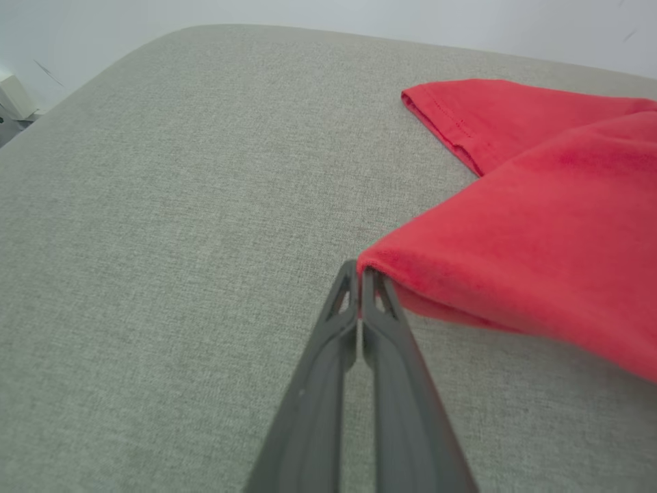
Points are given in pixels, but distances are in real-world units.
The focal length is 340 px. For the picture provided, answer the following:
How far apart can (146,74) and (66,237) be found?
0.625ft

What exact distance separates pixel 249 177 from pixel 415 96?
132 millimetres

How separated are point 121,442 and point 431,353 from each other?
0.132 m

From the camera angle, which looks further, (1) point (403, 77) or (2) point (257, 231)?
(1) point (403, 77)

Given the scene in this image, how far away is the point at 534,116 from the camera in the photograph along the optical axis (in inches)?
8.30

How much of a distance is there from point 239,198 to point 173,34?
0.295m

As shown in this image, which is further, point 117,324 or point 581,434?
point 117,324

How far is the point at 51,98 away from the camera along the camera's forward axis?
776 mm

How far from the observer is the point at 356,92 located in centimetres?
26.1

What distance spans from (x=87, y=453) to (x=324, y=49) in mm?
347

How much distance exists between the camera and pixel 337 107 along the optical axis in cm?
24.8

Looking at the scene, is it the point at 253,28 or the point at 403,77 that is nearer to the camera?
the point at 403,77

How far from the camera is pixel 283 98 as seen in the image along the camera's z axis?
260 mm

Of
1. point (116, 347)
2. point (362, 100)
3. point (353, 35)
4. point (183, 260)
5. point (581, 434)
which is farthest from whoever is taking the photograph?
point (353, 35)

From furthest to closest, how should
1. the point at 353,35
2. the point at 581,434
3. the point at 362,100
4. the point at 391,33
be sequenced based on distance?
1. the point at 391,33
2. the point at 353,35
3. the point at 362,100
4. the point at 581,434

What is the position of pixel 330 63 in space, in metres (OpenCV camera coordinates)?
(0.002, -0.163, 0.302)

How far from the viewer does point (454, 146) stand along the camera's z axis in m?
0.211

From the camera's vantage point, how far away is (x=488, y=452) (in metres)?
0.119

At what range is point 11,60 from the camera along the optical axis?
720 mm

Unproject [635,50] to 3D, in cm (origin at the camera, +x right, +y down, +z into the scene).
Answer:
(43.6, -28.2, 42.8)

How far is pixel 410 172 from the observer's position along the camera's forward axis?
0.200 metres

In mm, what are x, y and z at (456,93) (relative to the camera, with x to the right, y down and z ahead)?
(92, -111, 237)

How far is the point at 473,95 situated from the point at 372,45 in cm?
14.7
